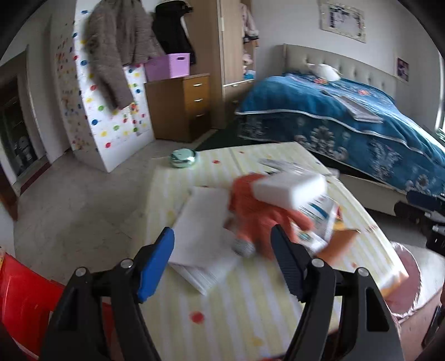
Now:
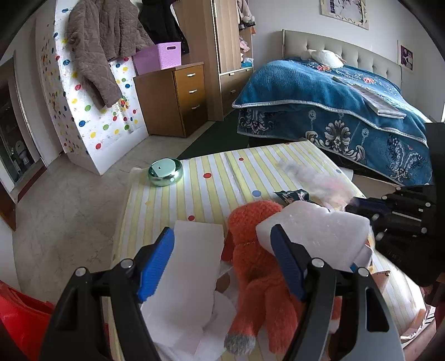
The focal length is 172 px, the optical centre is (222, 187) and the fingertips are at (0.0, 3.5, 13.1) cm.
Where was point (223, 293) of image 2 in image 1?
[228, 229]
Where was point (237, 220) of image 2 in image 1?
[238, 183]
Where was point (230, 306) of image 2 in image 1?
[234, 236]
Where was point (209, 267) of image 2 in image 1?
[218, 215]
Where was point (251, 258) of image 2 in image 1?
[248, 204]
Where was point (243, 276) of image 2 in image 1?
[243, 214]
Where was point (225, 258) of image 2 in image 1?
[229, 208]
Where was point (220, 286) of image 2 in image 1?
[225, 224]
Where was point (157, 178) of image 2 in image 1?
[178, 161]
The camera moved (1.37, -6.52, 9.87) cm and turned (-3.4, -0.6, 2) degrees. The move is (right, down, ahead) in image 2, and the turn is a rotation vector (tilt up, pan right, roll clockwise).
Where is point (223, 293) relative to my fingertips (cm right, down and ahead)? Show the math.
Match in image 1: (228, 229)
Lens distortion: too large to triangulate
Depth: about 15.6 cm
Right of the camera: about 0.1 cm
Down from the camera: about 11.2 cm
From the fingertips = (right, down, depth) - fingertips = (0.1, 11.2, 15.6) - (0.0, 3.5, 13.1) = (0.1, 7.7, 2.5) cm
Would closing now pinch that exact spot? no
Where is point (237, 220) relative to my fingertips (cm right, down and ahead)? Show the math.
Match in image 1: (238, 183)
Lens distortion: small
Without the rotation = (238, 183) rotated by (3.4, 0.6, -2) degrees = (240, 172)
Disparity in y = 172 - 220 = -48 px
Pixels from centre = 172 - 187 = -15 px
Depth = (focal length * move down - pixels from centre * move ahead) / disparity = (172 * (-6.52) - (-15) * 9.87) / (-48) = (-1121.44 - (-148.05)) / (-48) = -973.39 / (-48) = 20.3 cm
Right of the camera = (x - centre x) * depth / focal length = (237 - 222) * 20.3 / 172 = 1.8 cm
Down from the camera = (y - centre y) * depth / focal length = (220 - 187) * 20.3 / 172 = 3.9 cm
From the fingertips = (right, down, depth) - fingertips = (1.8, 3.9, 20.3) - (0.0, 3.5, 13.1) = (1.8, 0.4, 7.2) cm
Would closing now pinch that exact spot? no
